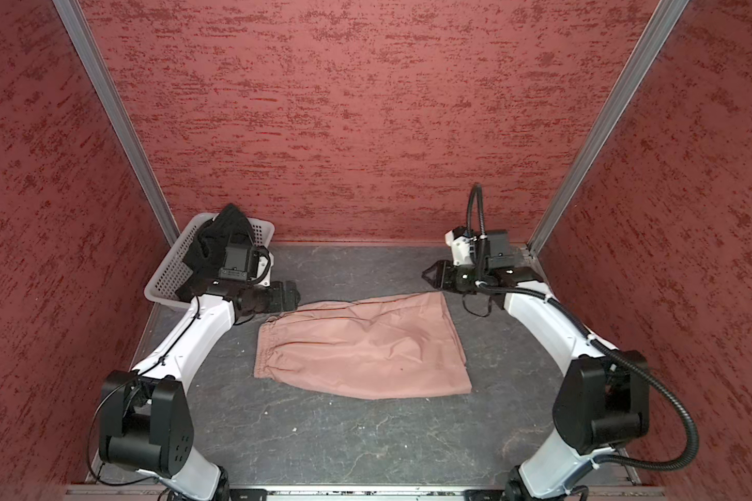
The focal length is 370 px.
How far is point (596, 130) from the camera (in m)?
0.94
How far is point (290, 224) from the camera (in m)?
1.22
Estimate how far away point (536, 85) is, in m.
0.88
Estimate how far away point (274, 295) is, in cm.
79.5
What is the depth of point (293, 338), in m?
0.95
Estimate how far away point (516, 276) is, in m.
0.65
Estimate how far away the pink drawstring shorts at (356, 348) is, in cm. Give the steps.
Endpoints: (255, 355), (458, 342)
Actual size ≈ 52.4 cm
Apparent size = √((458 - 255)² + (355 - 342)²) = 203 px
Depth = focal length × actual size / apparent size = 370 × 52.4 / 203 = 95.5 cm
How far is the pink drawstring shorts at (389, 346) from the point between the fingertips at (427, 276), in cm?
20.0
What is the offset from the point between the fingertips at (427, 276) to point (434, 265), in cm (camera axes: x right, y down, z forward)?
0.2, -2.4, -6.9
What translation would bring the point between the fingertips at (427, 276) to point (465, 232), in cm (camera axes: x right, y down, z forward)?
6.4, -9.5, -9.0
